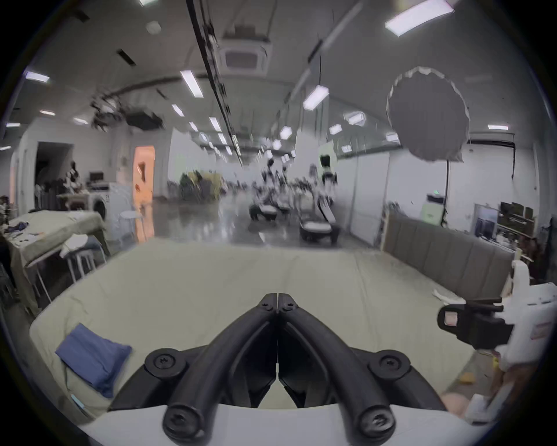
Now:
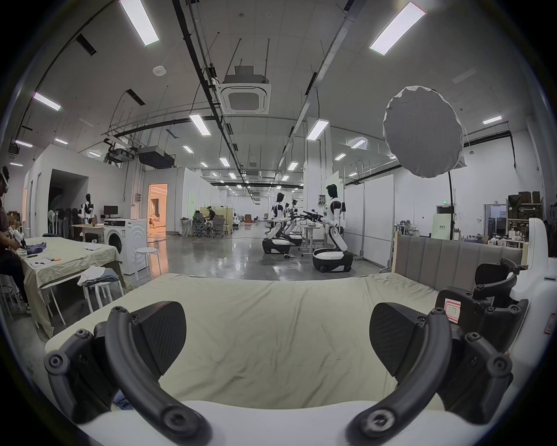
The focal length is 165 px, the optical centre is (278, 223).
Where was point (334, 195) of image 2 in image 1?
[327, 166]
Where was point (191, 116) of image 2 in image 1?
[184, 73]
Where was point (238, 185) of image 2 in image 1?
[228, 149]
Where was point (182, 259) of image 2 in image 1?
[168, 224]
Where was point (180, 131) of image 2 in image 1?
[170, 90]
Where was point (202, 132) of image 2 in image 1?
[194, 92]
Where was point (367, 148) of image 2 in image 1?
[364, 124]
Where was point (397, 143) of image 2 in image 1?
[400, 121]
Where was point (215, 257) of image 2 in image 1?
[202, 223]
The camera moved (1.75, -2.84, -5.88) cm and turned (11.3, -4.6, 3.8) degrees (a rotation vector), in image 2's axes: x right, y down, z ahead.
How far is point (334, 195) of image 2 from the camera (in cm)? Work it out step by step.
Match in image 1: (327, 166)
Lens distortion: small
With the camera's turn undone = (327, 166) rotated by (-11.3, 4.6, -3.8) degrees = (336, 196)
Disparity in x = 336 − 334 = 2 px, too small to triangulate
Depth ≈ 287.4 cm
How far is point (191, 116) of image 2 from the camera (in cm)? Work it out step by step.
Match in image 1: (184, 73)
Lens distortion: too large to triangulate
Depth ≈ 322.2 cm
